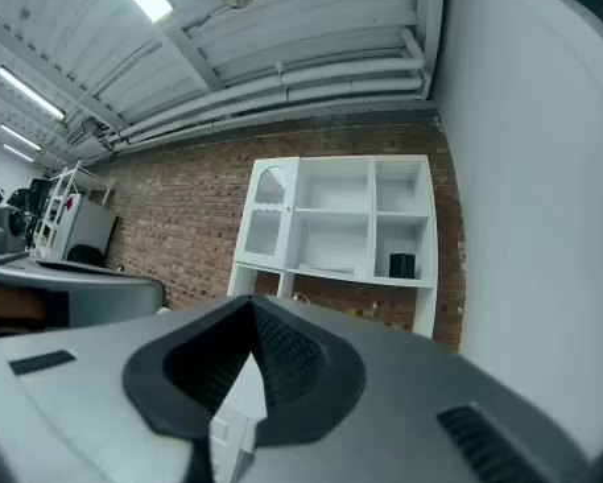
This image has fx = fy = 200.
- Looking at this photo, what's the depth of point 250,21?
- about 0.879m
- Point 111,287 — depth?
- about 0.073m
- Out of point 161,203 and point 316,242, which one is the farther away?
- point 161,203
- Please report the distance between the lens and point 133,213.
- about 1.807m
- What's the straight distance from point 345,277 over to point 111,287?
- about 0.919m
